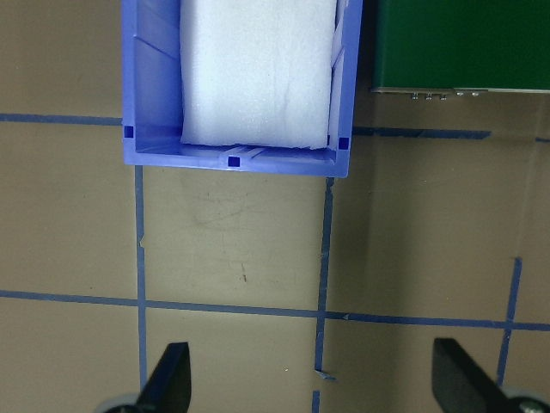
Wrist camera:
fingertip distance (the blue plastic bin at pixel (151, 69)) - 0.314 m
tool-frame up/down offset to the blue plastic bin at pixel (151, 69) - up: 0.163 m
